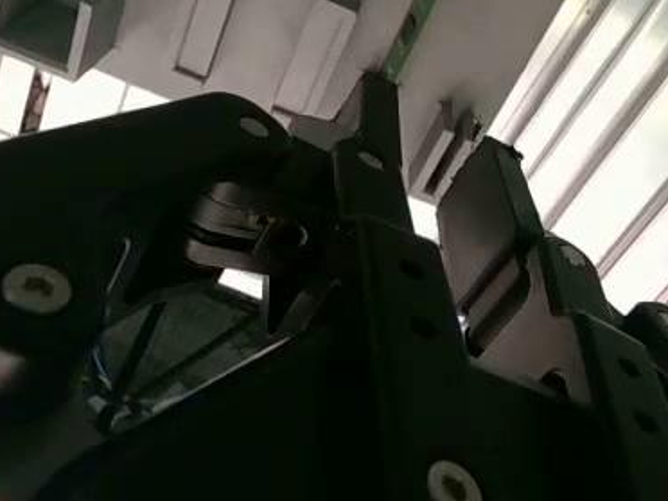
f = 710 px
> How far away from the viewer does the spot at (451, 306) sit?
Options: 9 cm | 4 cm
9 cm
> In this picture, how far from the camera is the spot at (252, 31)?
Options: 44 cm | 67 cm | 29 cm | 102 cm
29 cm
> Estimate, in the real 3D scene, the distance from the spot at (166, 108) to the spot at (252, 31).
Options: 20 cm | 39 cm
20 cm
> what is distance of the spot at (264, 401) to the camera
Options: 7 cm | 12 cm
7 cm
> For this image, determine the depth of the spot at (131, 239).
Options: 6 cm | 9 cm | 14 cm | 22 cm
9 cm
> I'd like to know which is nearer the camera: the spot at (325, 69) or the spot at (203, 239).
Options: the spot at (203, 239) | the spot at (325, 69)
the spot at (203, 239)
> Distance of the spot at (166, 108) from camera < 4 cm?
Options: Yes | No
No
